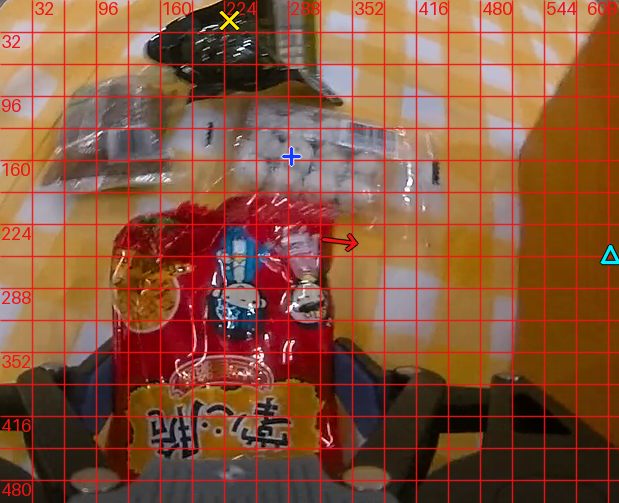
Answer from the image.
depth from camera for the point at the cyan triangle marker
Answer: 0.141 m.
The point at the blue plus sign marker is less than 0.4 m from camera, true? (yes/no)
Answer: Yes.
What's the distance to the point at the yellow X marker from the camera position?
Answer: 0.210 m.
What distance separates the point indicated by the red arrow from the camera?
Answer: 0.204 m.
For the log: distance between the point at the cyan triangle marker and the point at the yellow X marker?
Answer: 0.201 m.
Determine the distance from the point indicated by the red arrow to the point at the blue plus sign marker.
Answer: 0.047 m.
